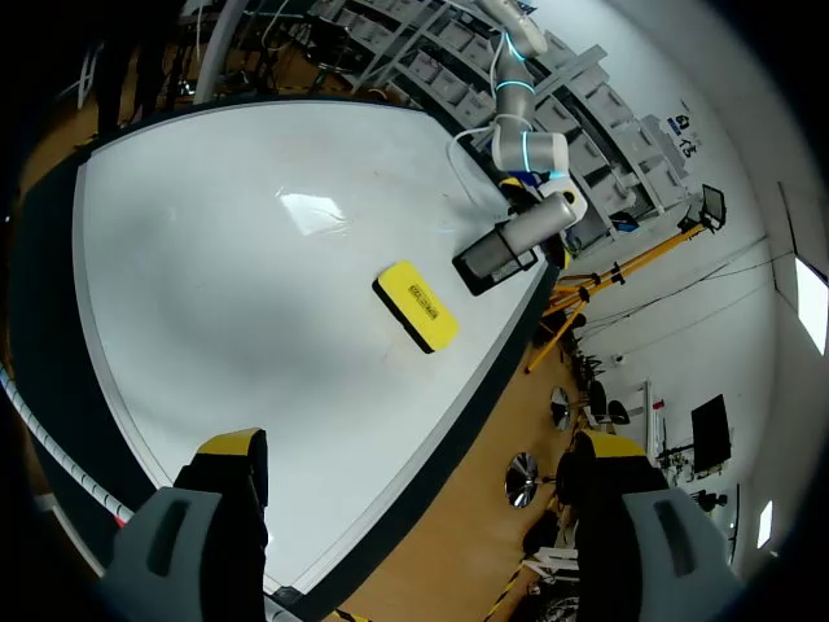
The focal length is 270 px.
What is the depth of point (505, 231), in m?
0.357
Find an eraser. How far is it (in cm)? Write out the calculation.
Pixel: (419, 306)
Endpoints: (386, 268), (447, 345)
Size in the image = sqrt((447 - 386)^2 + (345 - 268)^2) = 98 px
Real size ≈ 11.3 cm
Depth = focal length * real size / size in the image = 270 * 11.3 / 98 = 31.1 cm
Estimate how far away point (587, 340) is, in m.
2.439
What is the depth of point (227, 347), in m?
0.191
